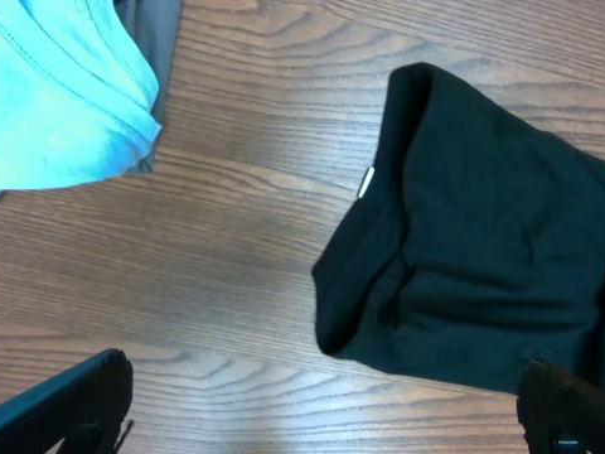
- Quick one: is the black fabric at (516, 254) leftward of the tool tip?
[A] Yes [B] No
- B
- How far forward until the jaws are level with the black fabric at (516, 254)?
[A] 14.8 inches [B] 5.2 inches [C] 25.0 inches [D] 8.7 inches
- D
